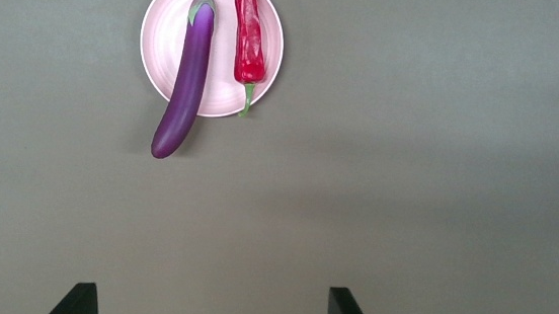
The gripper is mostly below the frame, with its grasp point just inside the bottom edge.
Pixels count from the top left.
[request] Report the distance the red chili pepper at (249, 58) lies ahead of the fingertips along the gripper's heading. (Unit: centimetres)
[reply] Moving straight along its axis, the tool tip reaches the level of the red chili pepper at (249, 58) after 38.3 cm.
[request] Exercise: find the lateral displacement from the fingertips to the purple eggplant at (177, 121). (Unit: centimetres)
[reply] Centering the tool tip on the purple eggplant at (177, 121) calls for a sideways translation of 7.0 cm to the left.
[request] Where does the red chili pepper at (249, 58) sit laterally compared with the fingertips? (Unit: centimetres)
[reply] Centering the tool tip on the red chili pepper at (249, 58) calls for a sideways translation of 2.5 cm to the right.
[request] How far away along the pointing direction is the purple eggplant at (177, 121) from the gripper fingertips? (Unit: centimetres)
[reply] In the gripper's forward direction, the gap from the tips to the purple eggplant at (177, 121) measures 36.1 cm.
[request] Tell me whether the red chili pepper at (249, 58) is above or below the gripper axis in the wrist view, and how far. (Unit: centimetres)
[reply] For the arm to point straight at the red chili pepper at (249, 58), its up/down shift in the gripper's own frame is 16.9 cm up.
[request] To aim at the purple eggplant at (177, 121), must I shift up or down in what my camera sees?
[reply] In the wrist camera image, pointing straight at the purple eggplant at (177, 121) requires the gripper to move up.
